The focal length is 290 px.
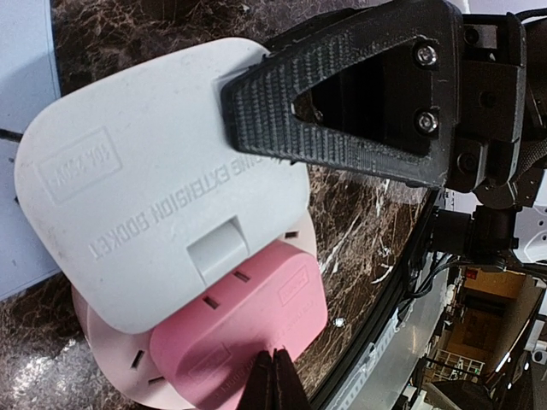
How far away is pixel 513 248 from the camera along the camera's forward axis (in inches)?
10.23

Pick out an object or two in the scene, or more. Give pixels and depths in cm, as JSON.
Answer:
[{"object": "white plug block", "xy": [162, 188], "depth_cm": 5.4}, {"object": "pink socket cube", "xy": [248, 334], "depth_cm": 8.2}]

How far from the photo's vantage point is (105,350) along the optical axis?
73 mm

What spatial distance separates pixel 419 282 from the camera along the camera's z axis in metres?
0.388

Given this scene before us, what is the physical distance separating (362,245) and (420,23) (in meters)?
0.202

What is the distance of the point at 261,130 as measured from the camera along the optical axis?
5.7 cm

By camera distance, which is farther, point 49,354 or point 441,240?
point 441,240

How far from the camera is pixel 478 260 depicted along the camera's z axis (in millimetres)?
310

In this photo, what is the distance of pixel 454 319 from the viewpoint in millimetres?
3159

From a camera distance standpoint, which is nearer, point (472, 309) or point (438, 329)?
point (438, 329)

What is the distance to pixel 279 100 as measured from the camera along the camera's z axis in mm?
56

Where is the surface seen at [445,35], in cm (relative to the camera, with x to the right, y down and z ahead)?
(5.3, -5.0, 6.5)

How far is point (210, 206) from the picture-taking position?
62 millimetres

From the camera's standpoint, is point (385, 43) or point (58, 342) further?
point (58, 342)

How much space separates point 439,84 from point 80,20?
120 millimetres

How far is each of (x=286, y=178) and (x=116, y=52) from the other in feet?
0.254

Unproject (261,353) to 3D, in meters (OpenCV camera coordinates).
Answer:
(-0.002, 0.047, 0.086)

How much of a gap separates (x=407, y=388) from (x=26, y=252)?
859 mm
